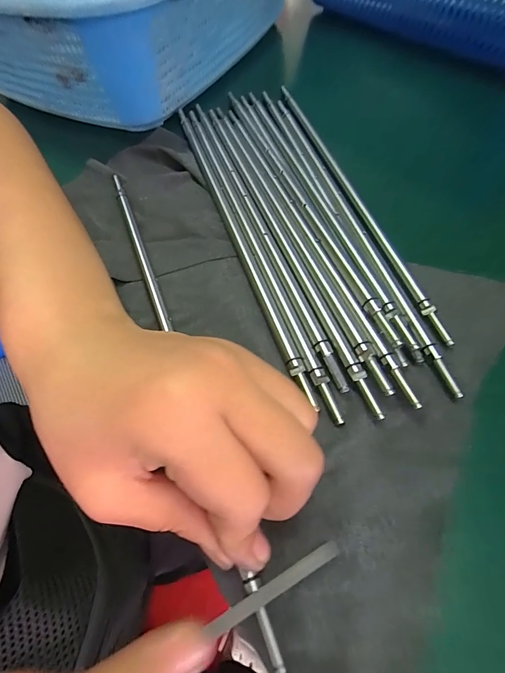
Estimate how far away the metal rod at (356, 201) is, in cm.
23.0
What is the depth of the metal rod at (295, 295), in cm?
21.3
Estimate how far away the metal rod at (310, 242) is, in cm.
22.0
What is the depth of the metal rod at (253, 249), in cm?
21.7
